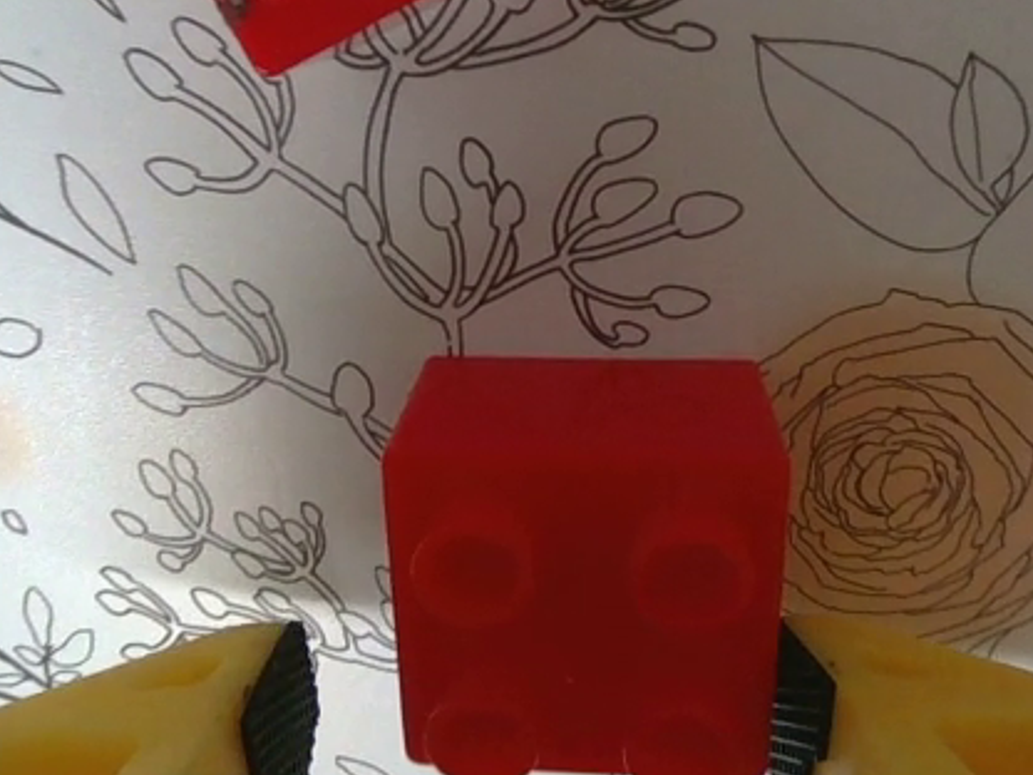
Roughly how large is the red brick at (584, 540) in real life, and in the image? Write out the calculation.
Physical span ~ 3.5 cm
Opposite edges: (581, 774), (587, 362)
Apparent span = sqrt((587 - 581)**2 + (774 - 362)**2) = 412 px
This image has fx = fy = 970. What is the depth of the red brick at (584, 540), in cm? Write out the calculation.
Depth = focal length * physical span / apparent span = 970 * 3.5 / 412 = 8.2 cm
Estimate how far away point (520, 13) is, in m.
0.082
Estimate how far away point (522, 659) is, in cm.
7.9
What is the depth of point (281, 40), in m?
0.065
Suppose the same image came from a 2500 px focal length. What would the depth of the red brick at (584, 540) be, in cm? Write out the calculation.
Depth = focal length * physical span / apparent span = 2500 * 3.5 / 412 = 21.2 cm
